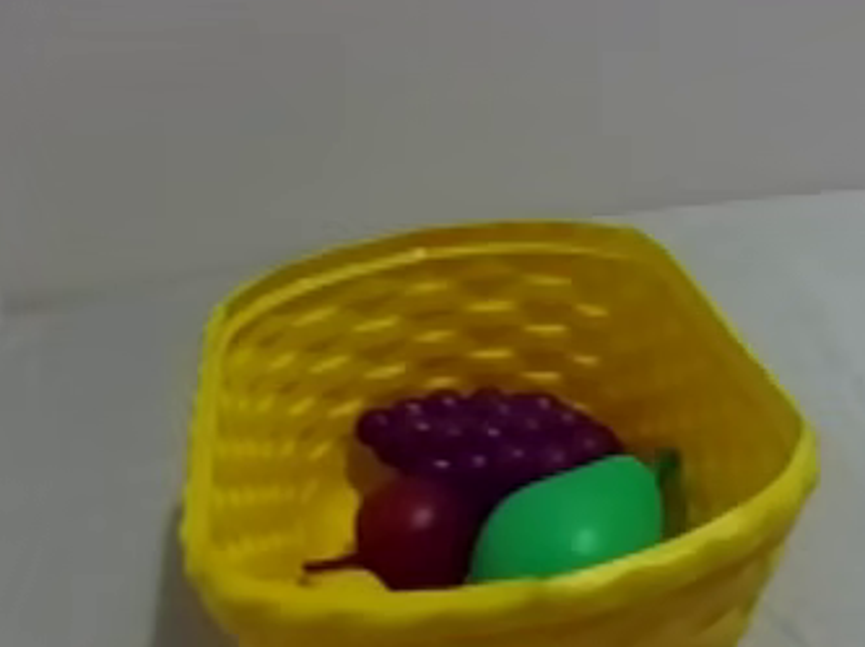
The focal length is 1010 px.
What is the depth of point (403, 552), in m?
0.378
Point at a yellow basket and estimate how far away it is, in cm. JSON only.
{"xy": [255, 385], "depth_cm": 41.7}
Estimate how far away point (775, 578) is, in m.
0.391
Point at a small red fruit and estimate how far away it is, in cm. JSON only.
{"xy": [416, 528], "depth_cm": 37.9}
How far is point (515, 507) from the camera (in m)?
0.360
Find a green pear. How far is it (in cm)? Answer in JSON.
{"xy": [570, 520], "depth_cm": 35.0}
